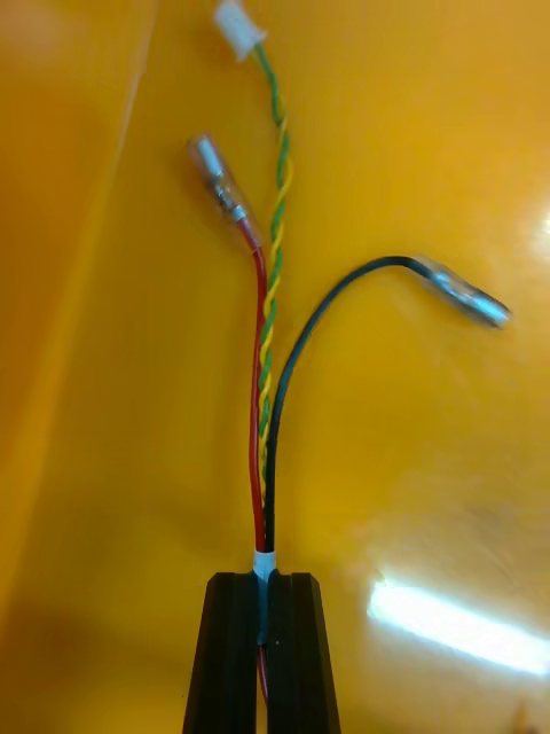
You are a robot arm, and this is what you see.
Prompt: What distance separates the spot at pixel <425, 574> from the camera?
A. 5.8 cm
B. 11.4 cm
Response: B

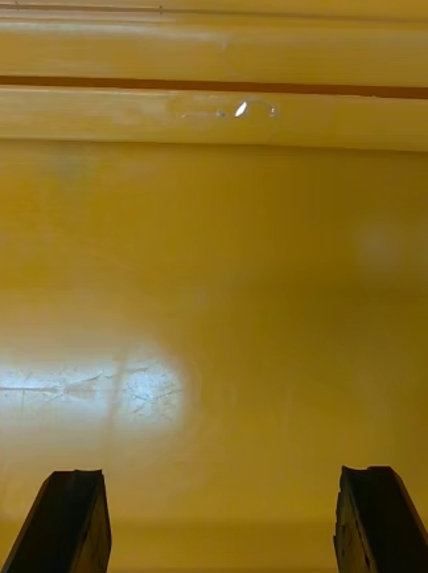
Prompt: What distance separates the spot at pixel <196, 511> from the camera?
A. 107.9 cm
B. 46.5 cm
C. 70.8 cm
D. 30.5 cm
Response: D

